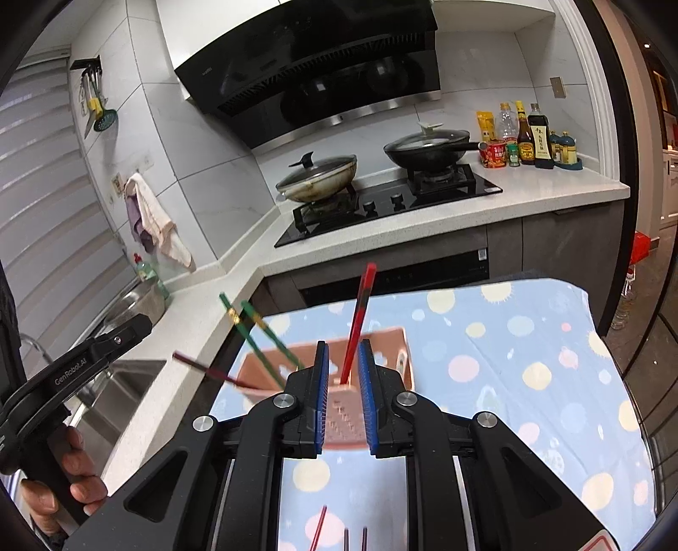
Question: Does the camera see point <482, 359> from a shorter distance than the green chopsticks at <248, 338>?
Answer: no

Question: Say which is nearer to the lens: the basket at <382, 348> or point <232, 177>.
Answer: basket at <382, 348>

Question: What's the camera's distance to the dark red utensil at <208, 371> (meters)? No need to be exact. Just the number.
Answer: 0.23

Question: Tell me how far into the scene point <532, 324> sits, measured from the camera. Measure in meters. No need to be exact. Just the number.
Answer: 0.34

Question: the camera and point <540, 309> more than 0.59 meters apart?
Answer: no

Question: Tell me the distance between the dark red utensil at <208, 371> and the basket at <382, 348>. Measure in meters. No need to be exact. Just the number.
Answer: 0.18

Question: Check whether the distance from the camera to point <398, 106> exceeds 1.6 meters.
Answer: no

